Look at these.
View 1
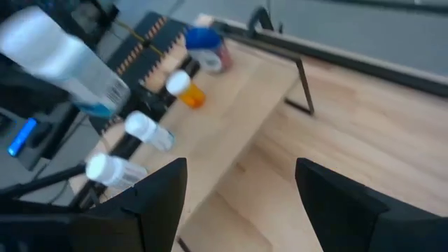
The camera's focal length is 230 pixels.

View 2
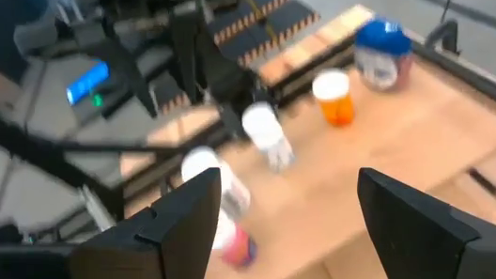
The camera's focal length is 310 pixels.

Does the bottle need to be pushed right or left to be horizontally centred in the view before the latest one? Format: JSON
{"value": "right"}
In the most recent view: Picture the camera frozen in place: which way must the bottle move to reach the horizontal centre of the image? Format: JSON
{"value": "left"}
